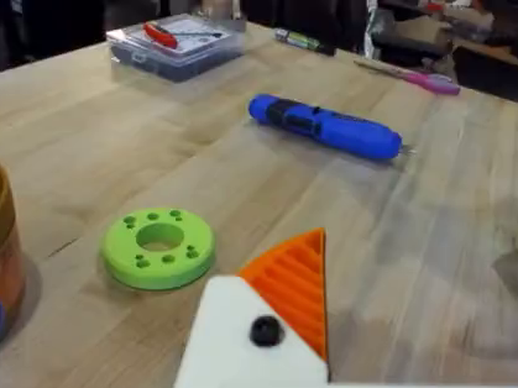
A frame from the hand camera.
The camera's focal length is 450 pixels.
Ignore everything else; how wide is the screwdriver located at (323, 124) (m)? Something like 0.044 metres.
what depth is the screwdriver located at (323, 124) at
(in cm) 57.7 centimetres, roughly.
